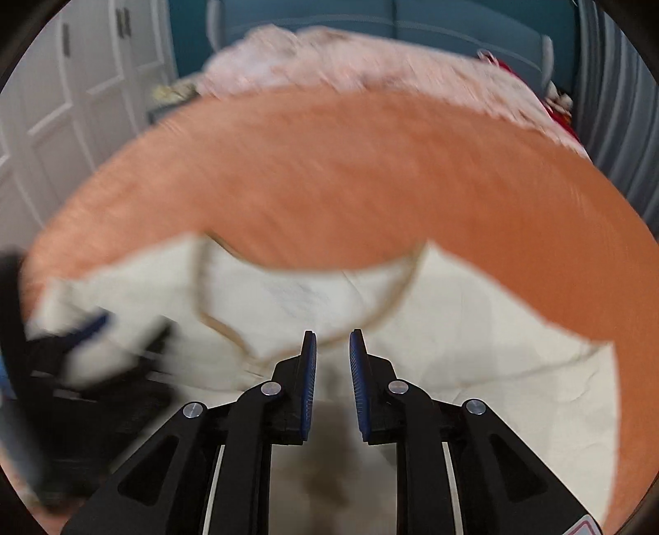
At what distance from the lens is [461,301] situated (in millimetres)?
150

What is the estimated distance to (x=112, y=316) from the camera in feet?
0.49

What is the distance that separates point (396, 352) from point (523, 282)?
0.510 ft

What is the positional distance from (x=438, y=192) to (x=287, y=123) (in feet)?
1.10

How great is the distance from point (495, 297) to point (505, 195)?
22.7 cm

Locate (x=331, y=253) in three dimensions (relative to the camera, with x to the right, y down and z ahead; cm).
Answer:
(0.0, -2.0, 21.3)

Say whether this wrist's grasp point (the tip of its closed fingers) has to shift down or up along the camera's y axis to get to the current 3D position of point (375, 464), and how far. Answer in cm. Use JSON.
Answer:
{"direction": "down", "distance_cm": 6.1}

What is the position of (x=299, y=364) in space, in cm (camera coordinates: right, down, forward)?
(-1.2, 3.2, 9.0)

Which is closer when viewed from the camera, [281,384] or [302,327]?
[281,384]

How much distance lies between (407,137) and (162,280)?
1.384ft

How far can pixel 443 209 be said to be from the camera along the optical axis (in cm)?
25.3

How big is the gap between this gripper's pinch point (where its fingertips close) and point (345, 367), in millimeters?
21

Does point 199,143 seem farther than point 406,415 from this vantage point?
Yes

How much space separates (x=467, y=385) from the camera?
0.12 m

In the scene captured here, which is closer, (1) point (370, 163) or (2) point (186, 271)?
(2) point (186, 271)

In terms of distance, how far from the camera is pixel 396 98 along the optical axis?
1.958 ft

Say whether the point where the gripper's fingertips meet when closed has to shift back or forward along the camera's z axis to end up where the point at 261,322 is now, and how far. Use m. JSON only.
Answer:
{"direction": "forward", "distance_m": 0.033}

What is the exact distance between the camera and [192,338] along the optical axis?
0.15 metres

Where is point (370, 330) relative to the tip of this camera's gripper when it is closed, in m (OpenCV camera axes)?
(0.023, -0.004, 0.023)

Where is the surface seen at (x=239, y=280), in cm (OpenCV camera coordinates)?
(-7.1, 0.2, 18.8)

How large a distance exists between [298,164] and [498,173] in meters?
0.32

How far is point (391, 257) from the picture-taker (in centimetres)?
20.9

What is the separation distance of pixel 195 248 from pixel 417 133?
1.377 feet

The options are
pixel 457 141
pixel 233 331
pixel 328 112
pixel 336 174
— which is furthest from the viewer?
pixel 328 112

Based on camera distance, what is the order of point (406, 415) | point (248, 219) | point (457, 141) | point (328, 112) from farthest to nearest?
point (328, 112) > point (457, 141) > point (248, 219) > point (406, 415)

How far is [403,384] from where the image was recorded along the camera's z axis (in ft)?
0.25

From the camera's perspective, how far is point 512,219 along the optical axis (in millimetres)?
250
